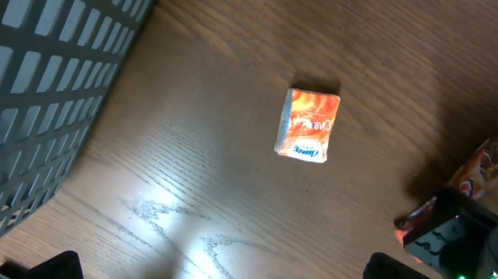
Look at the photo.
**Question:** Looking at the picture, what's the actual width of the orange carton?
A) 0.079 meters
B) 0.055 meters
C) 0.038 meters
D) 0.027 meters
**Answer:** B

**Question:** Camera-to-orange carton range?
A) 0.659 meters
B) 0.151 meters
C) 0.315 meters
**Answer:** C

